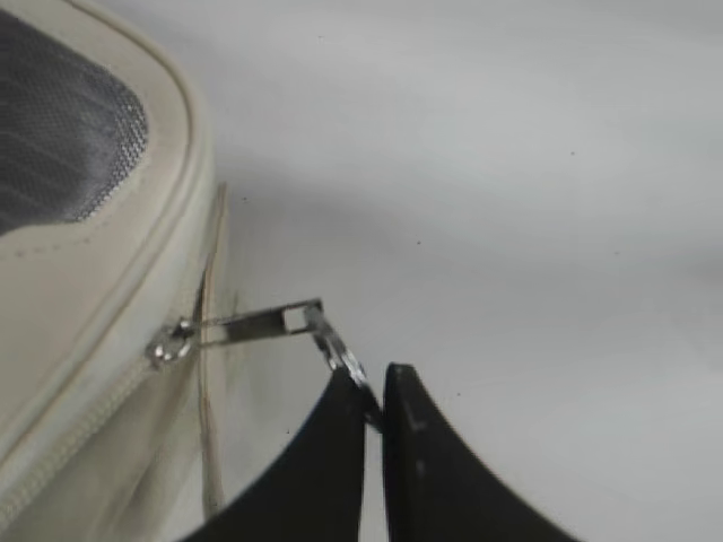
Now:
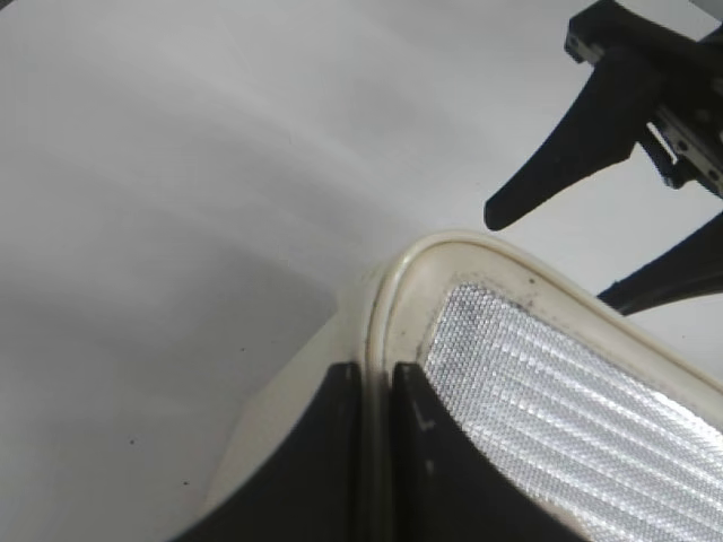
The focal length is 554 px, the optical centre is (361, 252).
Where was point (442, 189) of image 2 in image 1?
[257, 64]
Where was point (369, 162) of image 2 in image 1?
[184, 53]
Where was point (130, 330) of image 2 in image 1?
out of view
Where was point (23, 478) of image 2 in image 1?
out of view
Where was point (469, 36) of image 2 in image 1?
out of view
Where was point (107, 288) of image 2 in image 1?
out of view
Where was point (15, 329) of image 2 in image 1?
out of view
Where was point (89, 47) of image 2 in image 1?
out of view
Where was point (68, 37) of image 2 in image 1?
out of view
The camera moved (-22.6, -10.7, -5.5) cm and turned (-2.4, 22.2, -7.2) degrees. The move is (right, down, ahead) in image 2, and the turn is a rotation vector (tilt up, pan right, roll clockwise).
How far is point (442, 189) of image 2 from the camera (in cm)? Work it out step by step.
Match in image 1: (257, 64)
Lens distortion: small
With the camera's turn undone = (257, 64) rotated by (2.4, -22.2, 7.2) degrees = (33, -24)
Shift in x = 33 − 442 = -409 px
Pixels from centre = 33 − 361 = -328 px
Depth = (focal length × move right − pixels from centre × move ahead) / shift = (554 × (-22.6) − (-328) × (-5.5)) / (-409) = (-12520.4 − 1804) / (-409) = -14324.4 / (-409) = 35.0 cm
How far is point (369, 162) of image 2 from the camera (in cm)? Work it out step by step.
Match in image 1: (184, 53)
Lens distortion: small
With the camera's turn undone = (184, 53) rotated by (2.4, -22.2, 7.2) degrees = (-70, -66)
Shift in x = -70 − 369 = -439 px
Pixels from centre = -70 − 361 = -431 px
Depth = (focal length × move right − pixels from centre × move ahead) / shift = (554 × (-22.6) − (-431) × (-5.5)) / (-439) = (-12520.4 − 2370.5) / (-439) = -14890.9 / (-439) = 33.9 cm
